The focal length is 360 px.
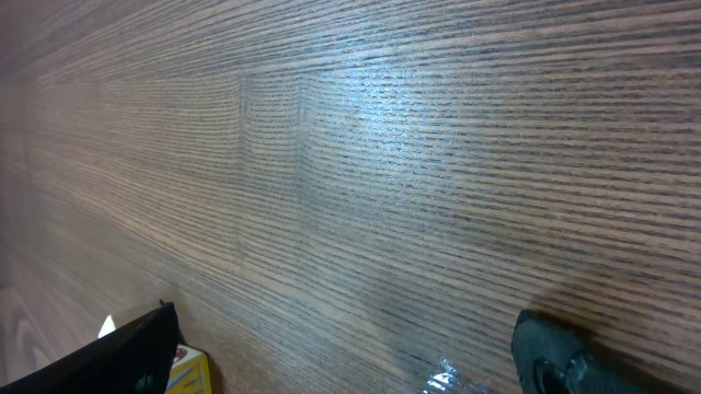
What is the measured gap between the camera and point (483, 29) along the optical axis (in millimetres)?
93

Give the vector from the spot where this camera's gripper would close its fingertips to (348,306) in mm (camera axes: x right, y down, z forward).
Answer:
(1, 6, 36)

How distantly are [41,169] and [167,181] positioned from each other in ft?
0.77

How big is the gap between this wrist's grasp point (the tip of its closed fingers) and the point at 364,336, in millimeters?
38

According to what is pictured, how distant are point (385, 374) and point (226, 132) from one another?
0.395ft

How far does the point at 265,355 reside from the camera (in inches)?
6.47

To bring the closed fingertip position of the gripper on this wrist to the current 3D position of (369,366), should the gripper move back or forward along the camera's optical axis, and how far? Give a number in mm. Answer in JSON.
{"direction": "forward", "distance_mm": 34}

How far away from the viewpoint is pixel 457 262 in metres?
0.10

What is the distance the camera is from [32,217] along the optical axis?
14.66 inches

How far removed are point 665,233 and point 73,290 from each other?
1.335 feet

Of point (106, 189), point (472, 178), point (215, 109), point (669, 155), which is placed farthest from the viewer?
point (106, 189)

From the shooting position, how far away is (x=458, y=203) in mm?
102

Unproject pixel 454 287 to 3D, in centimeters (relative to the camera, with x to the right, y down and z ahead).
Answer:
(3.2, 2.7, 10.6)

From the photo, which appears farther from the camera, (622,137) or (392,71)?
(392,71)

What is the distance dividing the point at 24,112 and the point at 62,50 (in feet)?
0.43

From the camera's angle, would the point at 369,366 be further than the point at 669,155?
Yes

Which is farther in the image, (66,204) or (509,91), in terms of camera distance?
(66,204)

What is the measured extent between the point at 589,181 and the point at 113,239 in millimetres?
283

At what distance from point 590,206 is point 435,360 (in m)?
0.07

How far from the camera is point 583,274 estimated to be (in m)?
0.09

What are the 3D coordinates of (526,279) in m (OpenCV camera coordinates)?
(0.048, 0.022, 0.094)

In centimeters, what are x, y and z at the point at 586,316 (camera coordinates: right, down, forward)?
(5.9, 3.0, 8.7)

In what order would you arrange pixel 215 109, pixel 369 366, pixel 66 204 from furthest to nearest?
1. pixel 66 204
2. pixel 215 109
3. pixel 369 366

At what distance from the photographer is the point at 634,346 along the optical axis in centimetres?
8.2

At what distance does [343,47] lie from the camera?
0.391 feet

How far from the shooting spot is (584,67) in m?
0.08

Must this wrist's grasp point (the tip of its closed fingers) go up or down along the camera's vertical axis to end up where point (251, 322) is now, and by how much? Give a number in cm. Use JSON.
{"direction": "down", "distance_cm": 2.5}
